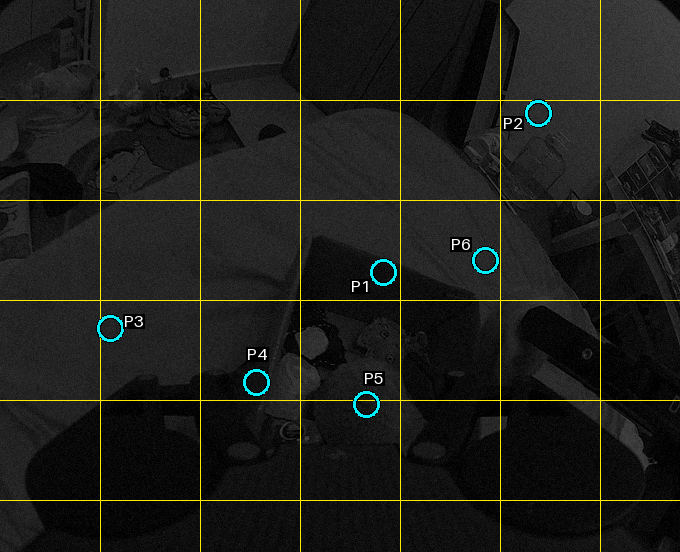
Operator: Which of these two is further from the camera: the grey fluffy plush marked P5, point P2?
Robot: point P2
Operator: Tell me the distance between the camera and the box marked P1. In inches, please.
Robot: around 10 inches
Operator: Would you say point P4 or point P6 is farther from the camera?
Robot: point P6
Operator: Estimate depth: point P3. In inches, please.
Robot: around 9 inches
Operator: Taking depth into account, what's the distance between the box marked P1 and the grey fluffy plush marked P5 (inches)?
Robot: around 4 inches
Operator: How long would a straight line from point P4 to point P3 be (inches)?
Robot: around 8 inches
